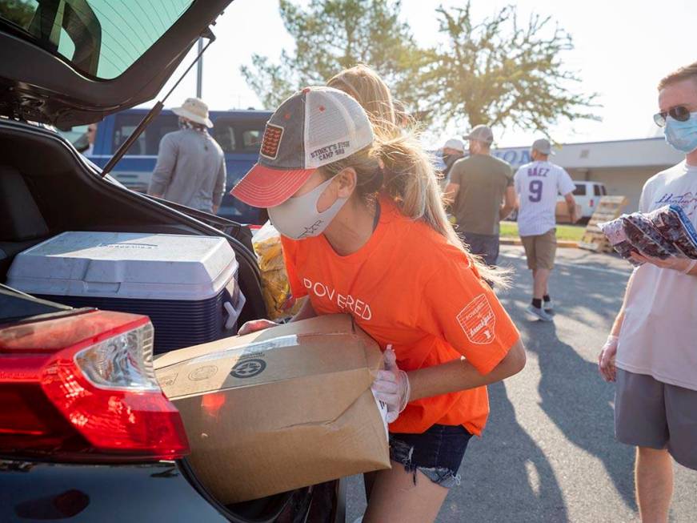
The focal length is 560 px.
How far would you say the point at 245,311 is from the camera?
2710mm

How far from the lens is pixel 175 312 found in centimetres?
195

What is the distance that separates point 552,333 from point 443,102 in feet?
53.7

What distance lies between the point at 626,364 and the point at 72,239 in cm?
234

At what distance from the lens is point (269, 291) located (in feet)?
8.98

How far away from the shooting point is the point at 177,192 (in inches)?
208

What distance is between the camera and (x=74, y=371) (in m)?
0.89

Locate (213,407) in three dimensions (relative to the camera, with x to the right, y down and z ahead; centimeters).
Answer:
(-29, 31, 119)

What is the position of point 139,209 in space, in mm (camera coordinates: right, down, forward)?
(-955, -238, 2552)

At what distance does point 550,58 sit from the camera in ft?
65.1

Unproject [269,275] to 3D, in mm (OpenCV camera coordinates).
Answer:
(-389, 71, 2752)

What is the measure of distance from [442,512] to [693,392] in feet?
4.12

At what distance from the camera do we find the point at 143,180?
8.78 metres

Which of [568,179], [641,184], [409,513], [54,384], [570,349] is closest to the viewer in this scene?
[54,384]

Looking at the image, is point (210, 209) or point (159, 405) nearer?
point (159, 405)

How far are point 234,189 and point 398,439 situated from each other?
0.89 m

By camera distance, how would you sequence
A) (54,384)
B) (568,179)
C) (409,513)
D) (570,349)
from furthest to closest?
(568,179) → (570,349) → (409,513) → (54,384)

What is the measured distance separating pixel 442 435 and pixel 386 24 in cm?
2254

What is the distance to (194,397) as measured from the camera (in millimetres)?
1212

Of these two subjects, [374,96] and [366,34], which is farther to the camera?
[366,34]

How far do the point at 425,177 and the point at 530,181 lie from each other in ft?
17.4

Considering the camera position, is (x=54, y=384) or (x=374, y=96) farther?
(x=374, y=96)

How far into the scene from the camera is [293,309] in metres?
2.60
